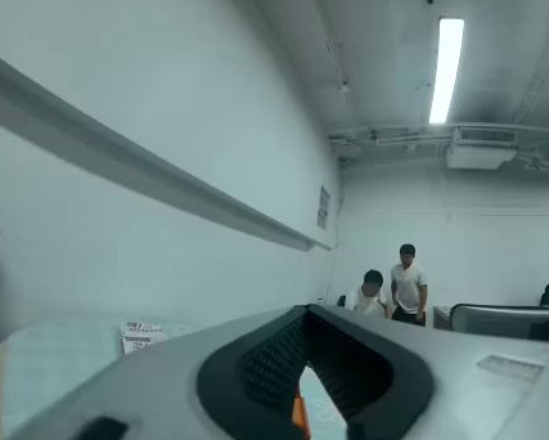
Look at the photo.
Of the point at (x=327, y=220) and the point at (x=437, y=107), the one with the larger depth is the point at (x=327, y=220).
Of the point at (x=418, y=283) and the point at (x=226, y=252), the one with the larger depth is the point at (x=418, y=283).
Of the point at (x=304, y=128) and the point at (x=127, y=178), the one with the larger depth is the point at (x=304, y=128).
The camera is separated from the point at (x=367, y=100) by 2.0 meters.
